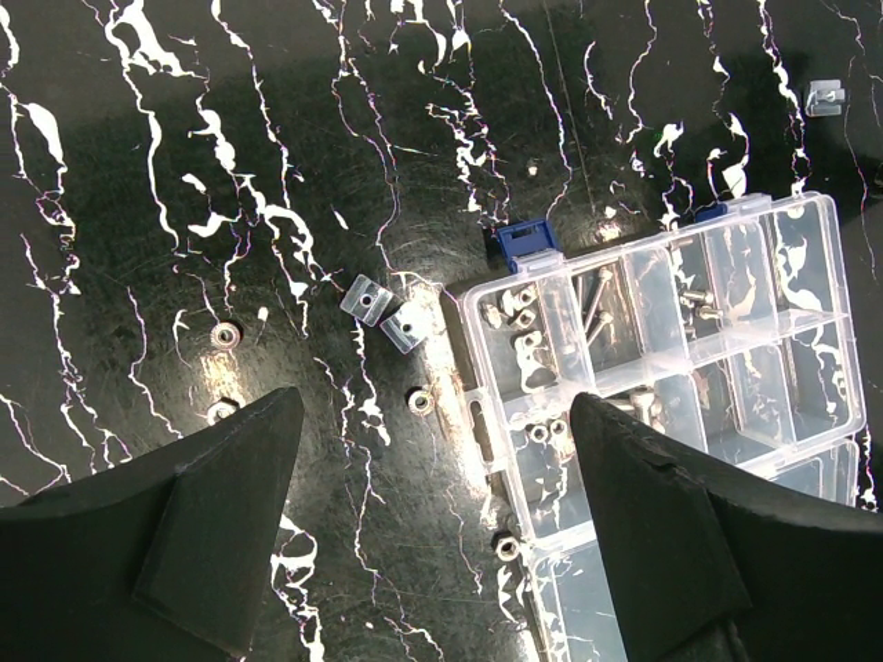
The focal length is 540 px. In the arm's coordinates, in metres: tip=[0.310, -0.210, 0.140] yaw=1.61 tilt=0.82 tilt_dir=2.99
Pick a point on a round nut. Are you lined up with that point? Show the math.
Round nut: at (418, 400)
Where the gripper would land if lowered vertically: (387, 356)
Error right in the picture ≈ 0.016 m
Error up in the picture ≈ -0.024 m
Picture right, in the arm's axes = (cos(yaw), sin(yaw)) = (cos(1.61), sin(1.61)) = (-0.039, 0.999)
Picture up, in the arm's axes = (-sin(yaw), cos(yaw)) = (-0.999, -0.039)
Move = error right × picture right + error up × picture up = 0.016 × (-0.039, 0.999) + (-0.024) × (-0.999, -0.039) = (0.023, 0.017) m
New position = tip + move = (0.310, -0.210) + (0.023, 0.017) = (0.333, -0.193) m
Distance to move = √(0.023² + 0.017²) = 0.029 m
Lined up (within 0.02 m)? 0.029 ≥ 0.02, so no
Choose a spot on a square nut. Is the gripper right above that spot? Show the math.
Square nut: at (824, 97)
Where the gripper would land if lowered vertically: (387, 356)
Error right in the picture ≈ 0.245 m
Error up in the picture ≈ 0.148 m
Picture right, in the arm's axes = (cos(yaw), sin(yaw)) = (cos(1.61), sin(1.61)) = (-0.039, 0.999)
Picture up, in the arm's axes = (-sin(yaw), cos(yaw)) = (-0.999, -0.039)
Move = error right × picture right + error up × picture up = 0.245 × (-0.039, 0.999) + 0.148 × (-0.999, -0.039) = (-0.157, 0.239) m
New position = tip + move = (0.310, -0.210) + (-0.157, 0.239) = (0.153, 0.029) m
Distance to move = √((-0.157)² + 0.239²) = 0.286 m
Lined up (within 0.02 m)? 0.286 ≥ 0.02, so no
